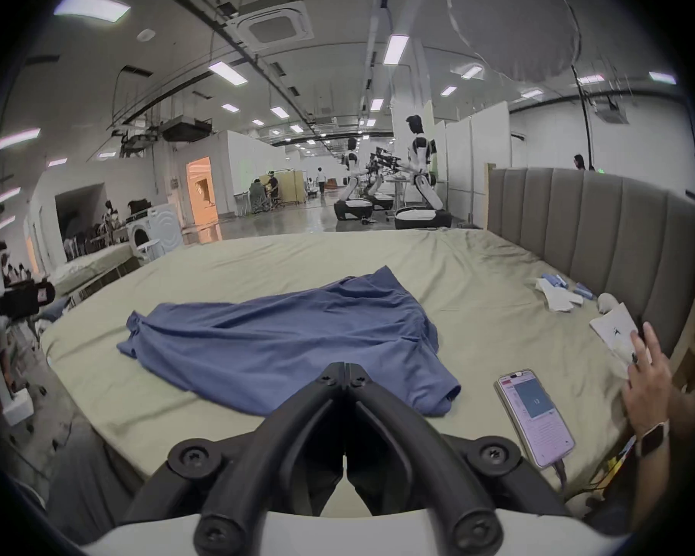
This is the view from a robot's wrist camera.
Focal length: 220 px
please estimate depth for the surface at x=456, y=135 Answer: The surface at x=456, y=135 sits about 2.960 m away.
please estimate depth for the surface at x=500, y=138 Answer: The surface at x=500, y=138 sits about 1.869 m away.
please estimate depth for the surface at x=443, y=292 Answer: The surface at x=443, y=292 sits about 0.475 m away.
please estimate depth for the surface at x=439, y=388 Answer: The surface at x=439, y=388 sits about 0.224 m away.
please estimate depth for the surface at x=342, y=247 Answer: The surface at x=342, y=247 sits about 0.852 m away.
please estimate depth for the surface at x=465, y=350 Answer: The surface at x=465, y=350 sits about 0.304 m away.
